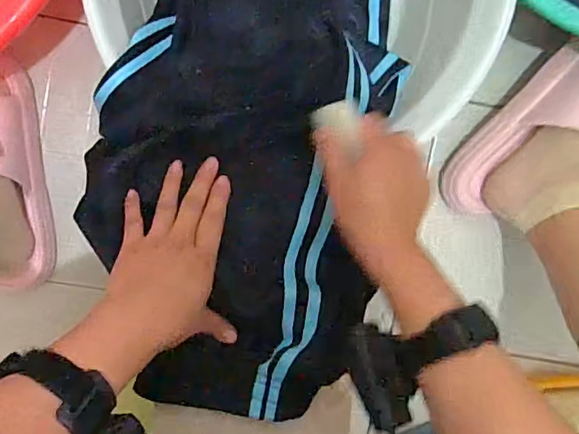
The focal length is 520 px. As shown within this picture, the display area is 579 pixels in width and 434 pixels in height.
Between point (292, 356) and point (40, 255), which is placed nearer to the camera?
point (292, 356)

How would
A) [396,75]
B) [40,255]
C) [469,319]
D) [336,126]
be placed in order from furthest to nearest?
[40,255] → [396,75] → [336,126] → [469,319]

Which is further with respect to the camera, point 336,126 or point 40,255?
point 40,255

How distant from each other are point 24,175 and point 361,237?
0.37m

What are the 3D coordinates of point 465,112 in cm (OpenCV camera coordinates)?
(20.9, -12.7, 64.2)

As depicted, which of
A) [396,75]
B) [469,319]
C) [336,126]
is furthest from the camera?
[396,75]

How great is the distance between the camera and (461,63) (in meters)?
0.49

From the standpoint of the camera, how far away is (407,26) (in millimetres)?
555

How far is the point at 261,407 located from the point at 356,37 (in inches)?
12.95

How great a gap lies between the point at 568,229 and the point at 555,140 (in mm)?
99

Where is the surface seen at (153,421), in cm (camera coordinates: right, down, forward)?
(-11.1, 16.4, 42.8)

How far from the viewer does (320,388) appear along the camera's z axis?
0.45 meters

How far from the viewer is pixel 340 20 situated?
18.63 inches

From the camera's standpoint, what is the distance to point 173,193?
16.67 inches

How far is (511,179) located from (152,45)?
414 mm

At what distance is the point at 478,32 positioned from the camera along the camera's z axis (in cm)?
47.8

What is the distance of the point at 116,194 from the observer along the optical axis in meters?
0.43

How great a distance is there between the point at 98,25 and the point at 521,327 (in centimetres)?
58.7

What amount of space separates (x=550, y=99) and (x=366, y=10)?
242 millimetres

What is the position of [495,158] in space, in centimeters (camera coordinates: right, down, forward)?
(23.0, -6.8, 61.1)

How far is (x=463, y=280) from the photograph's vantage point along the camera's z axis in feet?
2.39

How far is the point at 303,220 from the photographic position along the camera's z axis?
1.450 feet

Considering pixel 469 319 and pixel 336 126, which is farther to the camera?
pixel 336 126
